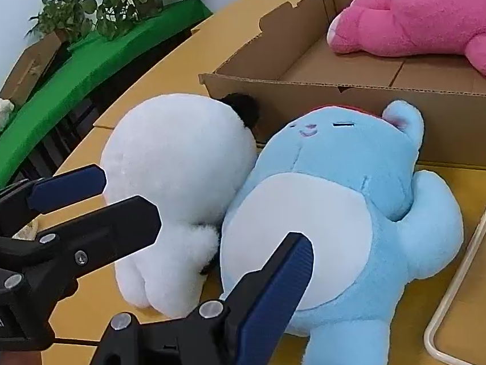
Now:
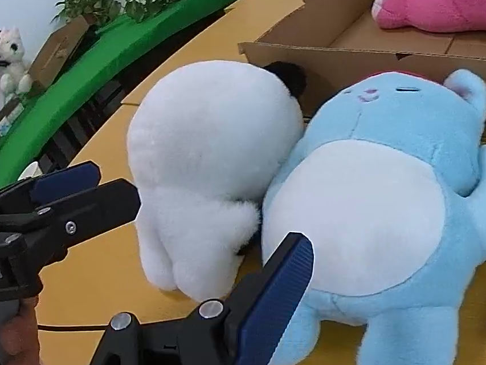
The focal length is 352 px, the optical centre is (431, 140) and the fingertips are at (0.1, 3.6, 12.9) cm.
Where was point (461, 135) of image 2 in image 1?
[393, 165]
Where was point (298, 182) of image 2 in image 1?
[248, 210]
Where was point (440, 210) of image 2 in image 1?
[368, 235]
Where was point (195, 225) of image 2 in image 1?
[163, 247]
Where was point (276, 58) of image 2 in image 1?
[233, 90]
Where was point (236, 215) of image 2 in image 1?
[198, 238]
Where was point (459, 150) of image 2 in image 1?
[391, 178]
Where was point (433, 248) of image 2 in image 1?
[361, 268]
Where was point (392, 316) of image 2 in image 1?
[328, 328]
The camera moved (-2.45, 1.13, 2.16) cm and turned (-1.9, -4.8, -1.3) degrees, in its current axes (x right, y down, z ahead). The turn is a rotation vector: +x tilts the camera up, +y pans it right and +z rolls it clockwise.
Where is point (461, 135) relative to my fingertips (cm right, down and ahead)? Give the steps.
Same point in image 1: (393, 165)
Lens distortion: small
Corrected for the turn = (393, 165) rotated by (1.9, 4.8, 1.3) degrees = (422, 153)
Disparity in x = 422 - 461 = -39 px
Pixels from centre = 422 - 431 = -9 px
Depth = (focal length * move right - pixels from centre * move ahead) / disparity = (352 * (-2.45) - (-9) * 2.16) / (-39) = (-862.4 - (-19.44)) / (-39) = -842.96 / (-39) = 21.6 cm
Right of the camera = (x - centre x) * depth / focal length = (461 - 431) * 21.6 / 352 = 1.8 cm
Down from the camera = (y - centre y) * depth / focal length = (135 - 140) * 21.6 / 352 = -0.3 cm
Offset = (right, down, depth) - fingertips = (1.8, -0.3, 21.6) - (0.1, 3.6, 12.9) = (1.7, -3.9, 8.7) cm
Between the fingers? no
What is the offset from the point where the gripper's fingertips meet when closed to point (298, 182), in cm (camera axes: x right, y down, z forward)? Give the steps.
Same point in image 1: (248, 210)
Lens distortion: too large to triangulate
Depth: about 17.9 cm
Right of the camera: about -7.1 cm
Down from the camera: about 2.3 cm
Offset = (right, down, depth) - fingertips = (-7.1, 2.3, 17.9) - (0.1, 3.6, 12.9) = (-7.2, -1.3, 5.0) cm
Between the fingers? no
